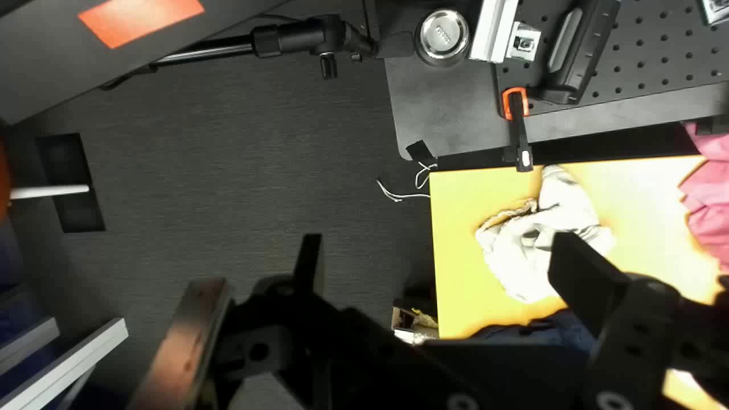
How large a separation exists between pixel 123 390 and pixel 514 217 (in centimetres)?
224.8

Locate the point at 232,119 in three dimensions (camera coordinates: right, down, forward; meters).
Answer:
(-0.528, -0.340, 1.650)

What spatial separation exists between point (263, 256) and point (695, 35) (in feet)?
5.117

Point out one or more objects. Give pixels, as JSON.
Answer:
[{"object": "black clamp", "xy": [519, 137]}]

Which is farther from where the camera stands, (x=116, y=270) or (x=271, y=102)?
(x=116, y=270)

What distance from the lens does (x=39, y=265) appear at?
2.027 metres

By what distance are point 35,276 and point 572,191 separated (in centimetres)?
241.2

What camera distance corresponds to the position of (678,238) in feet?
2.432

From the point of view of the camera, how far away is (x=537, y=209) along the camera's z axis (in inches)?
29.80

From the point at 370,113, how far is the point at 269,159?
448 mm

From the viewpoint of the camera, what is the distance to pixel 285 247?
5.747 ft

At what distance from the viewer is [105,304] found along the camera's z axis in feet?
6.621

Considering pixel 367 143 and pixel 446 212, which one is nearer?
pixel 446 212

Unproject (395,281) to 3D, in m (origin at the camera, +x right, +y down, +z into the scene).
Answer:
(0.121, 0.310, 1.704)

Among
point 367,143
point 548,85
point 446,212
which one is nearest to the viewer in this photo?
point 548,85

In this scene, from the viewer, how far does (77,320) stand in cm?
208.0

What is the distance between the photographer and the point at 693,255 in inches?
29.30

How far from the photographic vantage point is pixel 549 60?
1.942ft
